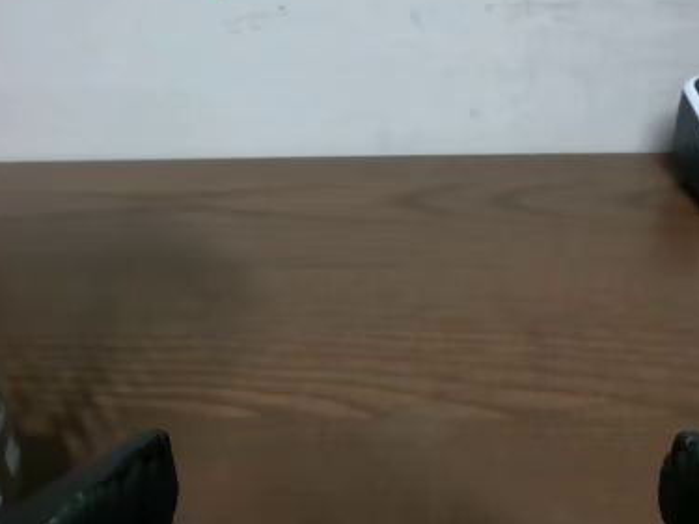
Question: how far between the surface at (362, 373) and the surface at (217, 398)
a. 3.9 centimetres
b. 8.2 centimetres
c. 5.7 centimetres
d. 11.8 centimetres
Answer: b

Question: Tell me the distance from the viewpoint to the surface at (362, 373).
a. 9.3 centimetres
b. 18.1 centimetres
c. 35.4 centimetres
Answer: c

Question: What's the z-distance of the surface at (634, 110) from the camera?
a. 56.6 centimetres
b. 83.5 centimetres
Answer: a

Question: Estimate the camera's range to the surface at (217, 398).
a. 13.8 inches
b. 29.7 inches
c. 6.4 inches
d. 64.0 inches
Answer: a

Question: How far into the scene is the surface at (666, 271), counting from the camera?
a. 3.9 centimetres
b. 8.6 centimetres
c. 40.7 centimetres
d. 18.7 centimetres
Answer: c

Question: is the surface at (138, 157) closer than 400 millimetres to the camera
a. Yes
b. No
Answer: b

